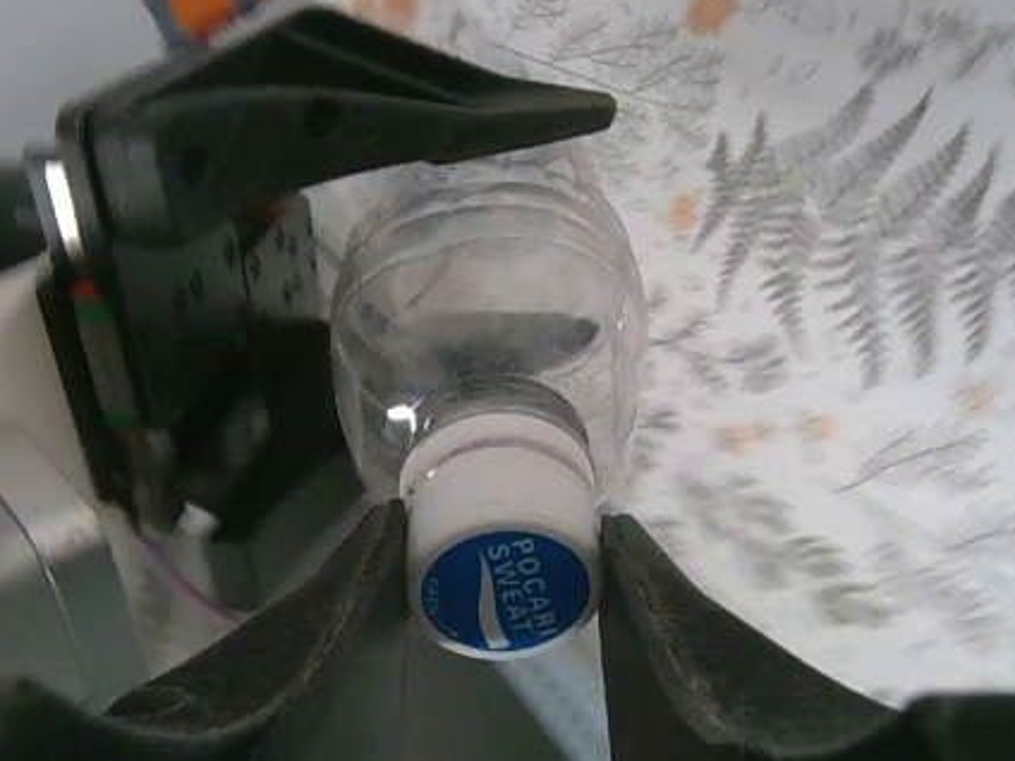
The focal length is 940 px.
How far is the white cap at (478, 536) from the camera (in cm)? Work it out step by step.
Physical size ≈ 2.6 cm
Edges: (409, 542), (597, 528)
Apparent size = √((597 - 409)² + (542 - 528)²) = 189 px
Distance = focal length · physical size / apparent size = 940 · 2.6 / 189 = 12.9 cm
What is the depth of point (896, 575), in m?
0.332
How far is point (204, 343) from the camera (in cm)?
19.3
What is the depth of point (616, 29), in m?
0.417
